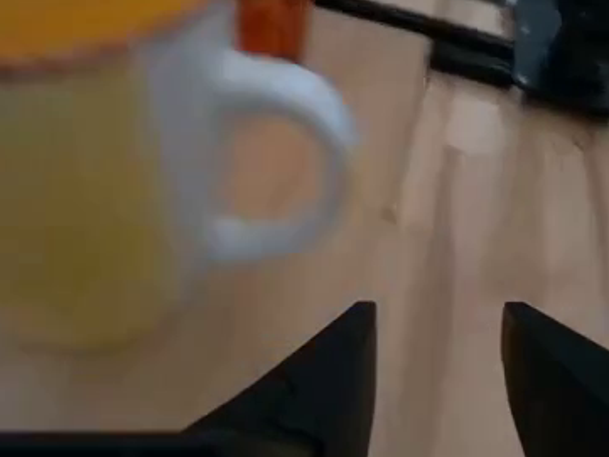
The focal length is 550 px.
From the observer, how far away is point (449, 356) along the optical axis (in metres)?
0.342

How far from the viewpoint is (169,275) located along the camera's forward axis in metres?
0.148

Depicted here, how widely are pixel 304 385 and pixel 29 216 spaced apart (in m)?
0.065

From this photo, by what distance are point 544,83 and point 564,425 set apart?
1.716 ft

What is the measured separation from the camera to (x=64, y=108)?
0.090 m

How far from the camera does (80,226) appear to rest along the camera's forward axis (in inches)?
4.46

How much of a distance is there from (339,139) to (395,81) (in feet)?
1.468

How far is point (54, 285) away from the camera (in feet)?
0.427

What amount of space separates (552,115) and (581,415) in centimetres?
52.9

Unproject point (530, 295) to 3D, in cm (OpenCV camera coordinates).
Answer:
(16.4, 4.9, 37.6)

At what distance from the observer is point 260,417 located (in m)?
0.064

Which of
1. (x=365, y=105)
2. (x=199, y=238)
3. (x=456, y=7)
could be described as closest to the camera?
(x=199, y=238)

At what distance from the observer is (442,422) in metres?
0.313

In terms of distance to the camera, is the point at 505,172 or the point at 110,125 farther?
the point at 505,172

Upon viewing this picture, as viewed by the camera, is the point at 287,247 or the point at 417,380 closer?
the point at 287,247

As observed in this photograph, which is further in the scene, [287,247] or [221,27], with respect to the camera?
[287,247]

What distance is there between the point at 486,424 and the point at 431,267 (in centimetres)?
11.9

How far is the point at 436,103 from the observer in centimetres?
52.6

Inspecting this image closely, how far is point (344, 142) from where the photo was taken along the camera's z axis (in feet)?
0.407

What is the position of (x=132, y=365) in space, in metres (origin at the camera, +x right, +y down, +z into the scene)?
(-0.097, 0.079, 0.333)

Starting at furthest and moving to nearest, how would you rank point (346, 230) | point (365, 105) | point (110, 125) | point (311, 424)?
point (365, 105)
point (346, 230)
point (110, 125)
point (311, 424)

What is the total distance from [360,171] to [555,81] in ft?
0.794

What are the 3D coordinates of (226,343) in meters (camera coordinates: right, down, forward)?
(-0.045, 0.070, 0.343)
